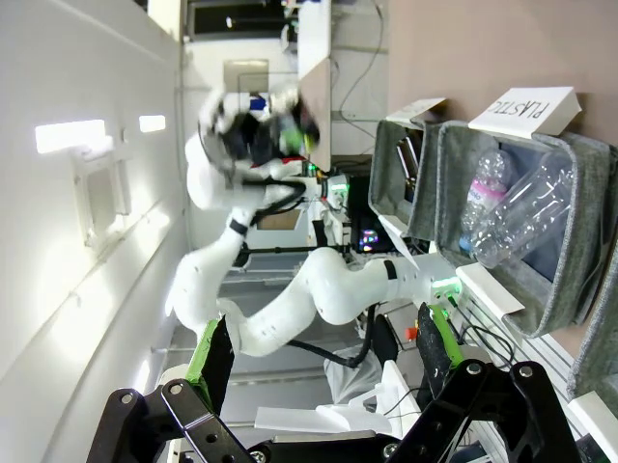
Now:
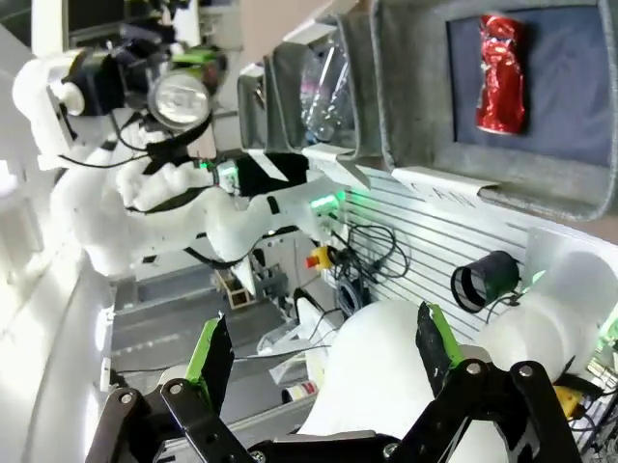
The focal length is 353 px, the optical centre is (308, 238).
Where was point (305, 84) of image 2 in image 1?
[480, 186]
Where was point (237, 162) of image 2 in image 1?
[349, 179]
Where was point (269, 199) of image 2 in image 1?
[387, 263]
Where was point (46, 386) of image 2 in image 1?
[102, 349]
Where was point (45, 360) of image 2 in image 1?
[108, 324]
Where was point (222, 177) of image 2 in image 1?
[331, 192]
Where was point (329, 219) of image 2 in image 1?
[448, 302]
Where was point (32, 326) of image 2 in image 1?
[101, 289]
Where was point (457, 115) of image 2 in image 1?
out of view
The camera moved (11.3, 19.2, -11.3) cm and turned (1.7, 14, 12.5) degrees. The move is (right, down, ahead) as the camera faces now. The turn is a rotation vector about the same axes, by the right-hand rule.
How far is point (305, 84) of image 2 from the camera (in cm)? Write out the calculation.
Same point in image 1: (480, 186)
Lens distortion: too large to triangulate
Depth by eye ≈ 64.4 cm
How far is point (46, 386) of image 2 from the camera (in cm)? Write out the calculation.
Same point in image 1: (102, 349)
Lens distortion: too large to triangulate
Depth by eye ≈ 199.9 cm
